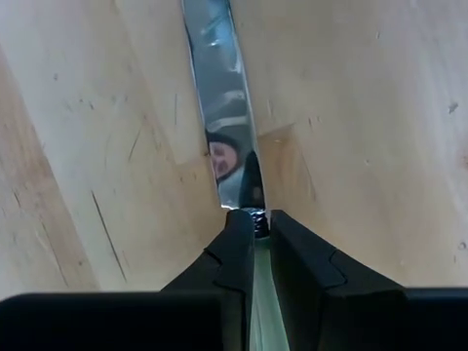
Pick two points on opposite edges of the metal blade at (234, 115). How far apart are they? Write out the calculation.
Real size ~ 1.6 cm
Edges: (204, 121), (251, 113)
Apparent size = sqrt((251 - 204)**2 + (121 - 113)**2) = 48 px
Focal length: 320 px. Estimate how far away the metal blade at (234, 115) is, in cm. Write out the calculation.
Depth = focal length * real size / apparent size = 320 * 1.6 / 48 = 10.7 cm
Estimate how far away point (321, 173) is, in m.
0.109
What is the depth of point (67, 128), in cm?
11.3
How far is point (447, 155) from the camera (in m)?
0.106
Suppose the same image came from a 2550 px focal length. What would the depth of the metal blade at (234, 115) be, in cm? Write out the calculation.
Depth = focal length * real size / apparent size = 2550 * 1.6 / 48 = 85.0 cm
